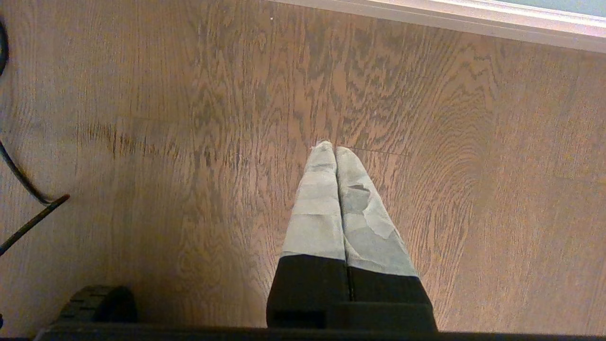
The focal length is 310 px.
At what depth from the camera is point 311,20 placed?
1.632 feet

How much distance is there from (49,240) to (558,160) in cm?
92.0

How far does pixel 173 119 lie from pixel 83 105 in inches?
6.02

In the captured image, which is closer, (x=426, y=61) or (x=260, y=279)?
(x=426, y=61)

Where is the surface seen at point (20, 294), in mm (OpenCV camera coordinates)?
(-521, 226, 558)

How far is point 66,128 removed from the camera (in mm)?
517

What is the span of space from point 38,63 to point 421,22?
24.95 inches

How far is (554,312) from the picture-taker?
578 mm

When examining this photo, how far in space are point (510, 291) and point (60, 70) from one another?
0.887 m

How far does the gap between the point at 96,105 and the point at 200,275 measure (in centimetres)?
34.3

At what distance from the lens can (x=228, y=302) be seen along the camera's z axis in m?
0.561

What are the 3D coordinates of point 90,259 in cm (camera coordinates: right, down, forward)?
(-38.8, 15.9, 54.9)

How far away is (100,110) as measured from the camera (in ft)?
1.685

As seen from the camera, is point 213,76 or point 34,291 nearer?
point 213,76

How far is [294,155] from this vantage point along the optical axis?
527 millimetres

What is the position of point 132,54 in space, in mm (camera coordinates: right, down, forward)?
(-283, -192, 502)

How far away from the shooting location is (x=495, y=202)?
546mm

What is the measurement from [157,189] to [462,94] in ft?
1.803

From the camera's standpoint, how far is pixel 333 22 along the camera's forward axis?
49.8 cm

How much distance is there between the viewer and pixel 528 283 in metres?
0.568

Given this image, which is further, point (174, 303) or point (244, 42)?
point (174, 303)
